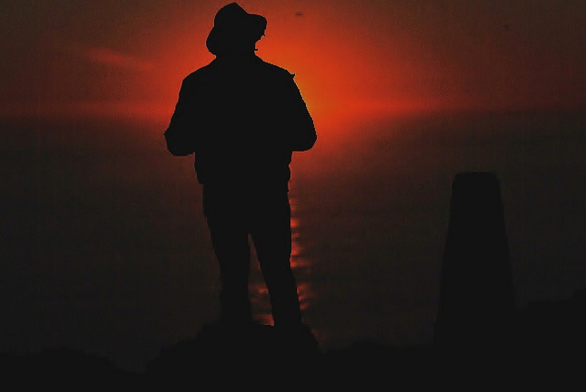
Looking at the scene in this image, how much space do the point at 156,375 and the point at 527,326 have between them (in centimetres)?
406

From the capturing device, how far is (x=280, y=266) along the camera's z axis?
8.12 m

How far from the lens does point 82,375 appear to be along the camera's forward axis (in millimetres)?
8852

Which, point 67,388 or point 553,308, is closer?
point 67,388

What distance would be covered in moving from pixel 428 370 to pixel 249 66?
3.26 m

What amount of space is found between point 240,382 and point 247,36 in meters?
3.07

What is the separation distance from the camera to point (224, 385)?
24.8 ft

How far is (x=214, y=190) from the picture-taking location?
796 centimetres

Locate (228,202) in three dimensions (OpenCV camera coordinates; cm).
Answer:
(-59, 6, 792)

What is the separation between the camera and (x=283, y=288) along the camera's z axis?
8157mm

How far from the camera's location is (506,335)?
293 inches

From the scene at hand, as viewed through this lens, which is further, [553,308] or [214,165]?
[553,308]

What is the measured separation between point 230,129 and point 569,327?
14.1 ft

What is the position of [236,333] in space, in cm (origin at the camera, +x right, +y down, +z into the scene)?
(-54, 130, 821)

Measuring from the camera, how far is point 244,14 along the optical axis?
25.2ft

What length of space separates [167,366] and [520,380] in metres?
3.31

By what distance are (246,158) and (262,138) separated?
0.77 ft

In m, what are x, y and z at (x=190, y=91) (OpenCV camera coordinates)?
(-0.94, -0.97, 7.88)

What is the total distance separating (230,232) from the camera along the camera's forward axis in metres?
8.06

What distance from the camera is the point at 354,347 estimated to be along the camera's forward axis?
10.2 m
